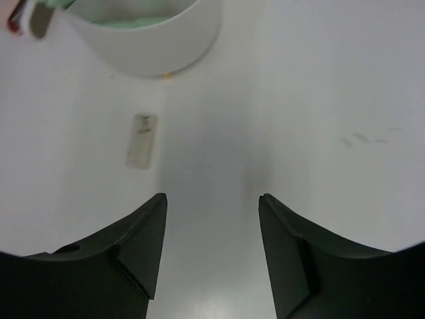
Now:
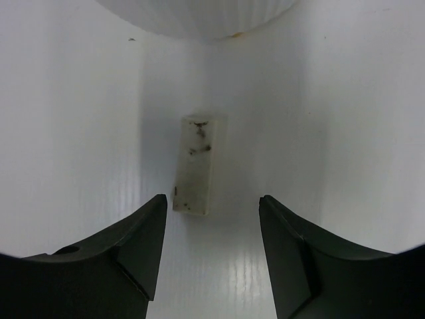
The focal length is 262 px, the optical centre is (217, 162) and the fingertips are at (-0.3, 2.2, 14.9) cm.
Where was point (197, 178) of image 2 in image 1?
[141, 146]
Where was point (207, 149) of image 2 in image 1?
[149, 130]
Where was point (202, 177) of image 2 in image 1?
[144, 145]
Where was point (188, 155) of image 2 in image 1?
[137, 134]
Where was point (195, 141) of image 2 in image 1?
[142, 126]
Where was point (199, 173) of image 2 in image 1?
[143, 144]
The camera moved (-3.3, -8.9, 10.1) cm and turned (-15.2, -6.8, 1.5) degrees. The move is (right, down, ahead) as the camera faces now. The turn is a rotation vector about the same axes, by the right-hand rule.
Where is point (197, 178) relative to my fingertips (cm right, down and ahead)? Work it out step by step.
Match in image 1: (141, 146)
Lens distortion: small
Without the rotation = (141, 146) rotated by (15.2, 6.8, -1.5) degrees = (170, 76)
Disparity in y = 76 - 178 = -102 px
Pixels from centre = 76 - 162 = -86 px
Depth = (focal length · move down - pixels from centre · move ahead) / disparity = (262 · (-8.9) - (-86) · 10.1) / (-102) = (-2331.8 - (-868.6)) / (-102) = -1463.2 / (-102) = 14.3 cm
Right of the camera = (x - centre x) · depth / focal length = (197 - 217) · 14.3 / 262 = -1.1 cm
Down from the camera = (y - centre y) · depth / focal length = (178 - 162) · 14.3 / 262 = 0.9 cm
From the fingertips = (right, down, depth) - fingertips = (-1.1, 0.9, 14.3) - (-0.3, 2.2, 14.9) = (-0.8, -1.3, -0.6) cm
Would the fingertips close on that exact spot? maybe
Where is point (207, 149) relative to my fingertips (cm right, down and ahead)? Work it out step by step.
Match in image 1: (149, 130)
Lens distortion: small
Without the rotation = (149, 130) rotated by (15.2, 6.8, -1.5) degrees = (176, 59)
Disparity in y = 59 - 149 = -90 px
Pixels from centre = 59 - 162 = -103 px
Depth = (focal length · move down - pixels from centre · move ahead) / disparity = (262 · (-8.9) - (-103) · 10.1) / (-90) = (-2331.8 - (-1040.3)) / (-90) = -1291.5 / (-90) = 14.3 cm
Right of the camera = (x - centre x) · depth / focal length = (207 - 217) · 14.3 / 262 = -0.5 cm
Down from the camera = (y - centre y) · depth / focal length = (149 - 162) · 14.3 / 262 = -0.7 cm
From the fingertips = (right, down, depth) - fingertips = (-0.5, -0.7, 14.3) - (-0.3, 2.2, 14.9) = (-0.2, -2.9, -0.6) cm
Would the fingertips close on that exact spot? no
